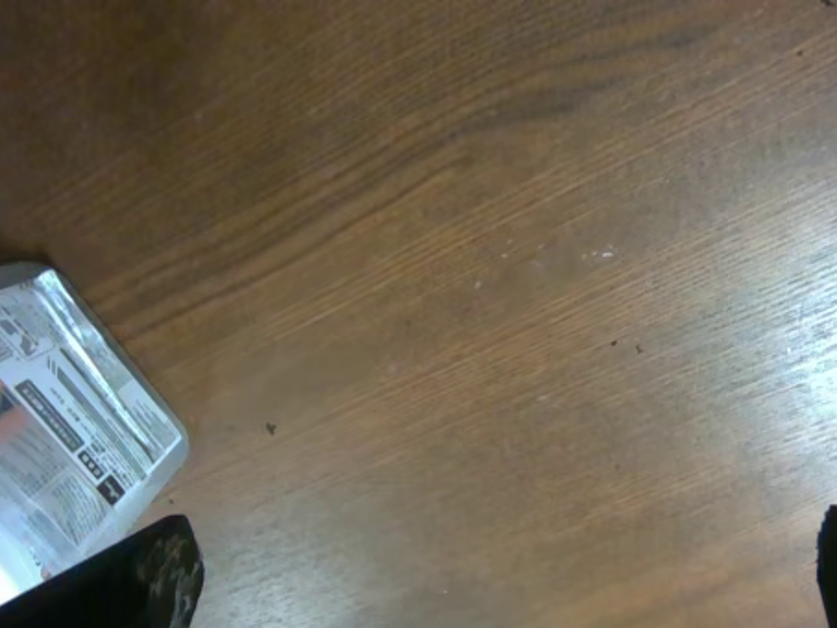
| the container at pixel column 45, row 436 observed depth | 8 in |
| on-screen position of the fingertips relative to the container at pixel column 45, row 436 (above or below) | below |
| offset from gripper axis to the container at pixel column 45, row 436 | 6 in to the left / 2 in down |
